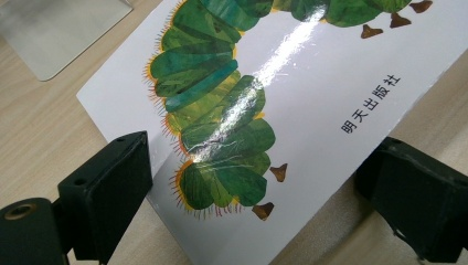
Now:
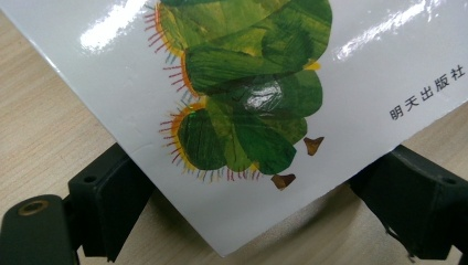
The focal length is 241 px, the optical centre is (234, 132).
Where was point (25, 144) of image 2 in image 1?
hidden
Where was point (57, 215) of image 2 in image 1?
on the gripper
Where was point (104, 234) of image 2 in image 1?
on the gripper
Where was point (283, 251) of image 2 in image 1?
out of view
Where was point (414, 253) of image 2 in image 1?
on the gripper
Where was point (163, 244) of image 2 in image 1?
out of view
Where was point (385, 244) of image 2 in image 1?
out of view
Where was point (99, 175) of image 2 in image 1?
on the gripper
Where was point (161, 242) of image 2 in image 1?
out of view
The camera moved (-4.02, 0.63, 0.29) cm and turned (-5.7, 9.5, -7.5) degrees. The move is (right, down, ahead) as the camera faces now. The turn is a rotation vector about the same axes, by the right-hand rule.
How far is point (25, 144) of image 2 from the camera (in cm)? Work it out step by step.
Same point in image 1: hidden, so can't triangulate
Estimated depth: about 11.0 cm
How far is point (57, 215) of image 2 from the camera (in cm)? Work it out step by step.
Same point in image 1: it moves with the camera, so can't triangulate
Estimated depth: about 5.5 cm
